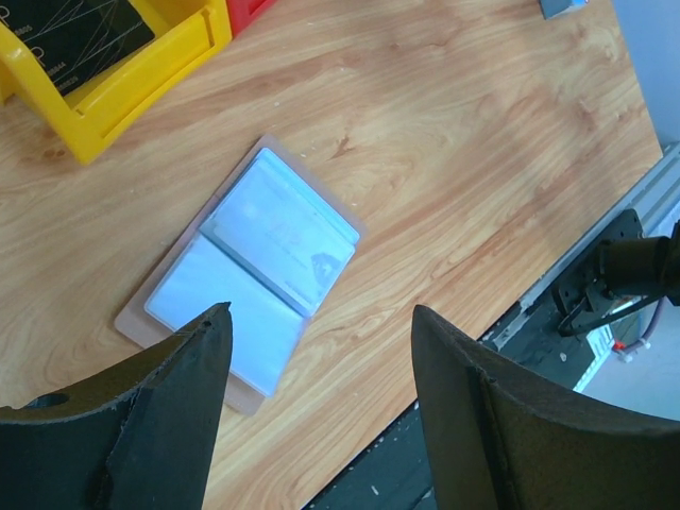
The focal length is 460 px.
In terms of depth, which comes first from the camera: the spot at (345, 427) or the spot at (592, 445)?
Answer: The spot at (592, 445)
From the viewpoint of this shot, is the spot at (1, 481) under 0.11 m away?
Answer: Yes
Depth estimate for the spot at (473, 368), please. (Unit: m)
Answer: 0.09 m
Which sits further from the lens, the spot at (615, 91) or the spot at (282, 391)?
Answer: The spot at (615, 91)
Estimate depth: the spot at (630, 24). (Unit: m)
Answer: 0.64 m
